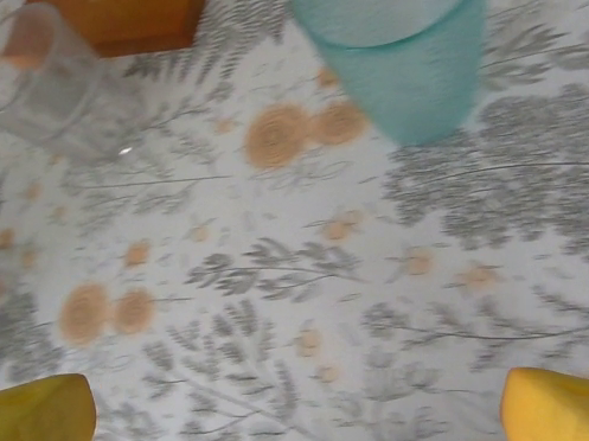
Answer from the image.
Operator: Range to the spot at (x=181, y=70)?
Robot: ~0.350 m
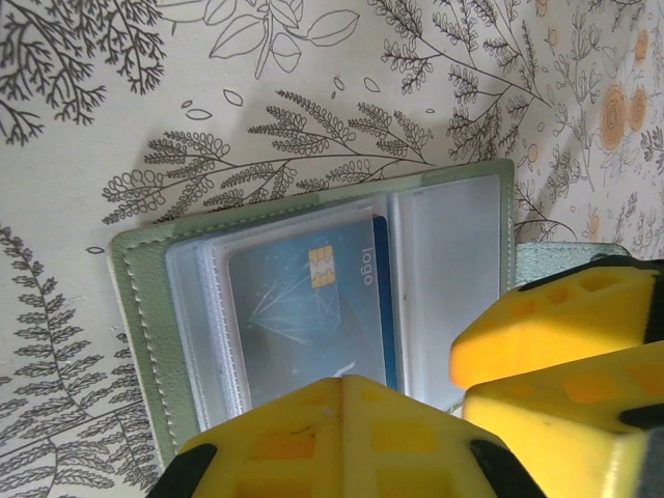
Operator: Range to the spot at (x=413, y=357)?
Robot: ~0.151 m
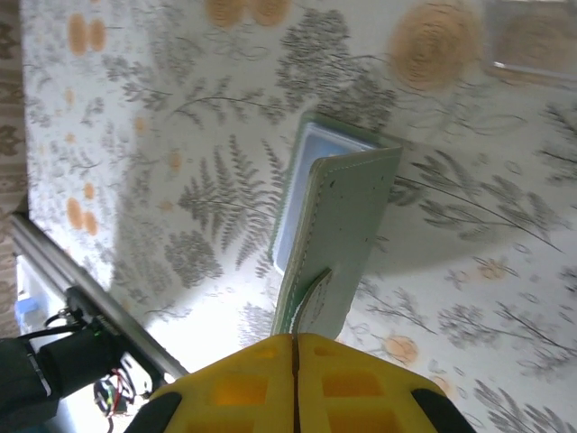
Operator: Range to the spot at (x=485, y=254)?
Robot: ~0.169 m
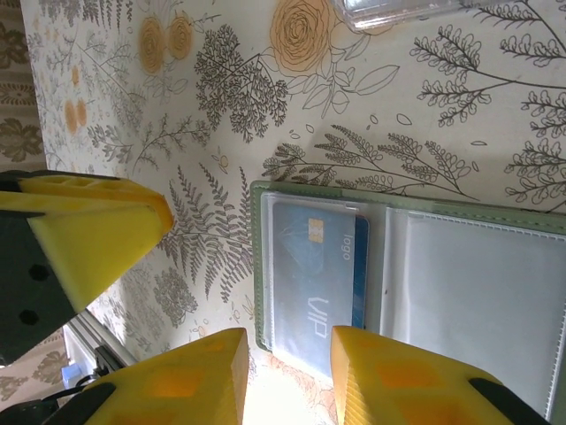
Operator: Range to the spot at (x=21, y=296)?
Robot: ~0.112 m
